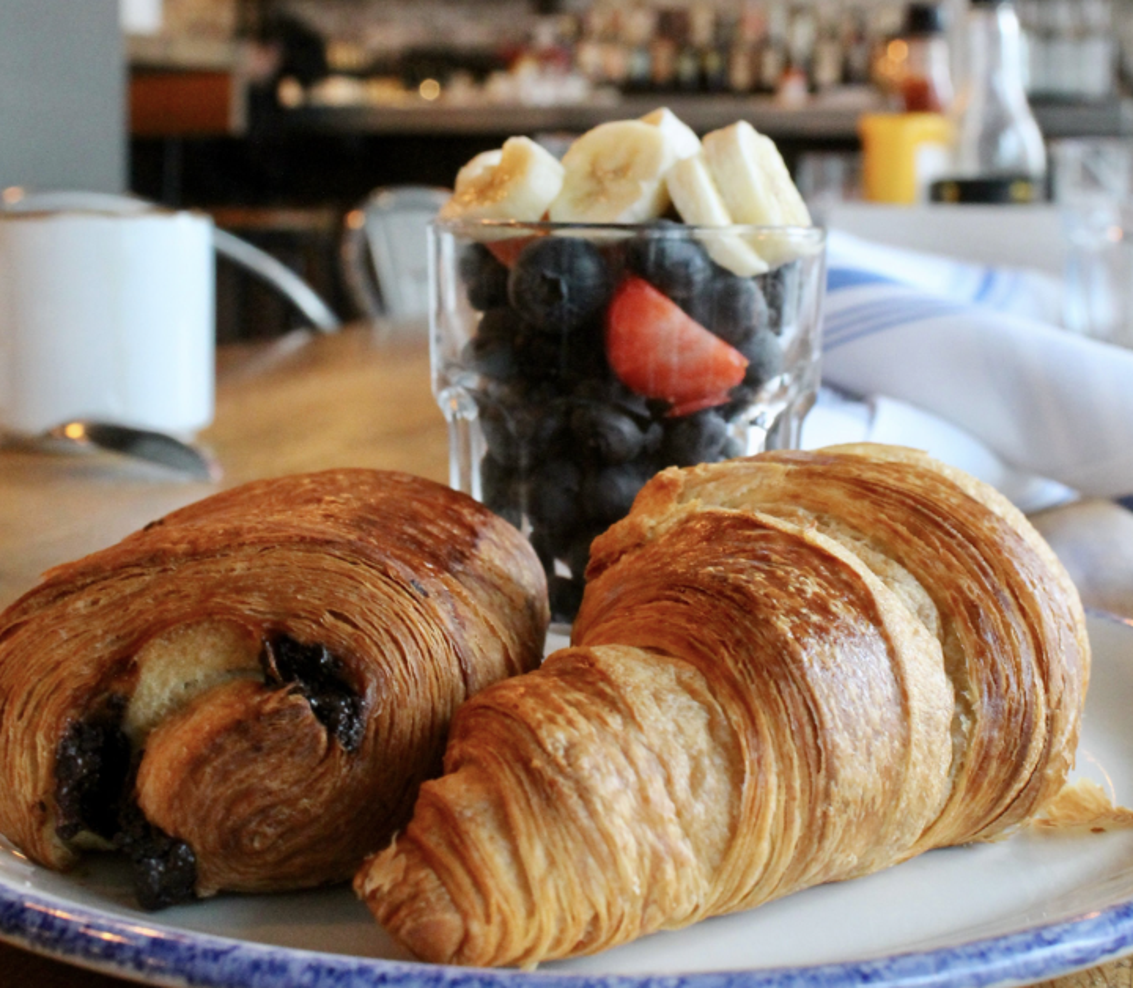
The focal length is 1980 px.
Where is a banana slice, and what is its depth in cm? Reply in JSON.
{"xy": [757, 188], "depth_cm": 40.4}
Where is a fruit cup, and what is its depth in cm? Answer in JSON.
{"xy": [616, 362], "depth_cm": 40.1}
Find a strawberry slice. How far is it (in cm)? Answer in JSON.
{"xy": [667, 350], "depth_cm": 39.8}
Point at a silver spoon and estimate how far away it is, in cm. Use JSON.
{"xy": [139, 446], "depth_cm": 57.3}
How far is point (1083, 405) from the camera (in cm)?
52.7
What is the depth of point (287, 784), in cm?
29.9
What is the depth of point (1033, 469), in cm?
53.4
